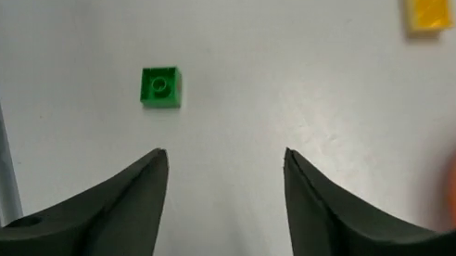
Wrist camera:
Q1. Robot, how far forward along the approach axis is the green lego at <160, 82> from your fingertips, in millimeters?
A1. 148 mm

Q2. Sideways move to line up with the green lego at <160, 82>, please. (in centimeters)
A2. 6.6 cm to the left

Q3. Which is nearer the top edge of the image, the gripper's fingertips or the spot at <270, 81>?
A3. the spot at <270, 81>

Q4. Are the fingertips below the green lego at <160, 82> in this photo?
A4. yes

